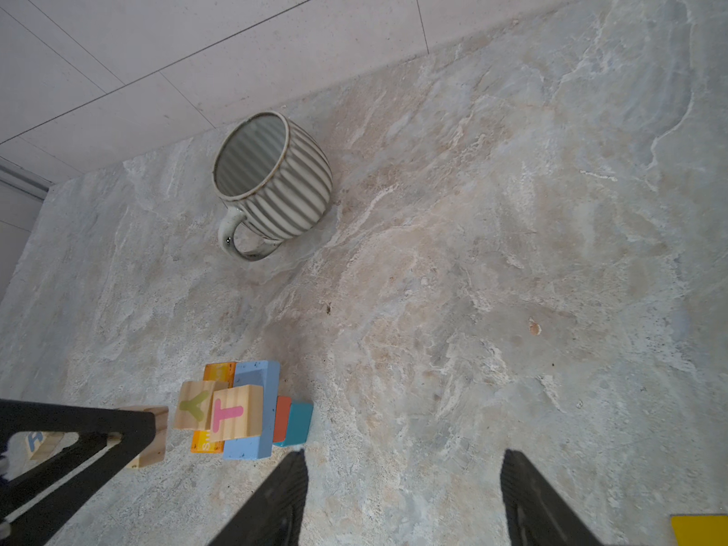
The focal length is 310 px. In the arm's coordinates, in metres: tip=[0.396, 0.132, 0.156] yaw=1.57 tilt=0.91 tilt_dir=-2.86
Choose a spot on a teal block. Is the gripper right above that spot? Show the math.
Teal block: pixel (299, 423)
Spot straight below the gripper: (465, 446)
Gap right in the image ≈ -0.129 m
Gap up in the image ≈ 0.016 m
Image right, in the arm's axes = (cos(yaw), sin(yaw)) = (cos(1.57), sin(1.57)) = (0.001, 1.000)
Image up, in the arm's axes = (-sin(yaw), cos(yaw)) = (-1.000, 0.001)
Move = gap right · image right + gap up · image up = -0.129 · (0.001, 1.000) + 0.016 · (-1.000, 0.001) = (-0.016, -0.129) m
Goal = tip + move = (0.396, 0.132) + (-0.016, -0.129) = (0.380, 0.003) m
Length of the move = √((-0.016)² + (-0.129)²) = 0.130 m
Lined up (within 0.02 m)? 0.130 ≥ 0.02, so no
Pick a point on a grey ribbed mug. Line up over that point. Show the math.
Grey ribbed mug: pixel (275, 184)
Spot straight below the gripper: (465, 446)
Gap right in the image ≈ -0.128 m
Gap up in the image ≈ 0.187 m
Image right, in the arm's axes = (cos(yaw), sin(yaw)) = (cos(1.57), sin(1.57)) = (0.001, 1.000)
Image up, in the arm's axes = (-sin(yaw), cos(yaw)) = (-1.000, 0.001)
Move = gap right · image right + gap up · image up = -0.128 · (0.001, 1.000) + 0.187 · (-1.000, 0.001) = (-0.187, -0.128) m
Goal = tip + move = (0.396, 0.132) + (-0.187, -0.128) = (0.209, 0.004) m
Length of the move = √((-0.187)² + (-0.128)²) = 0.227 m
Lined up before the move (within 0.02 m)? 0.227 ≥ 0.02, so no
